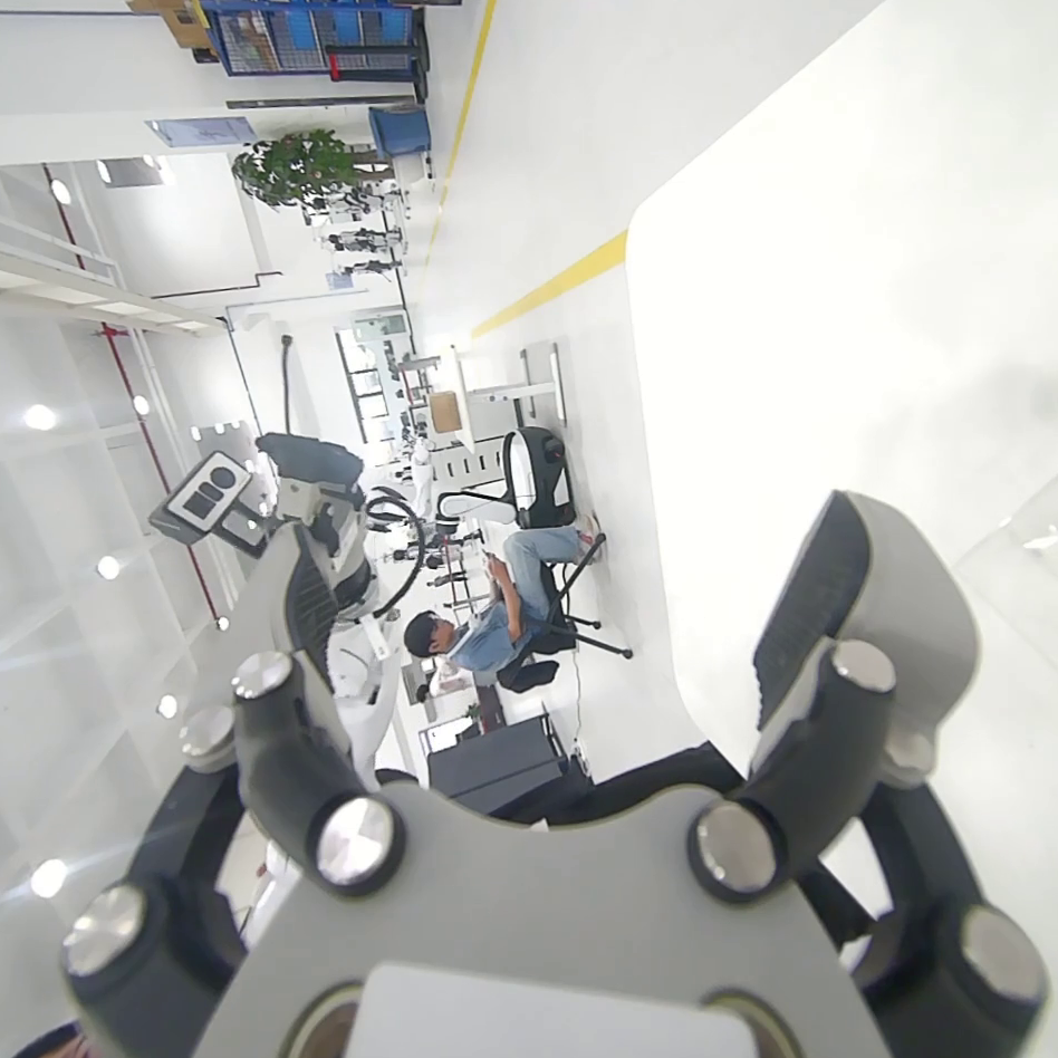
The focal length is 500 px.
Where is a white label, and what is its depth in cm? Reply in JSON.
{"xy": [441, 1042], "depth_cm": 4.1}
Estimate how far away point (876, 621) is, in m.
0.071
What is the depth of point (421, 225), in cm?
561.4
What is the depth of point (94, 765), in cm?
412.9
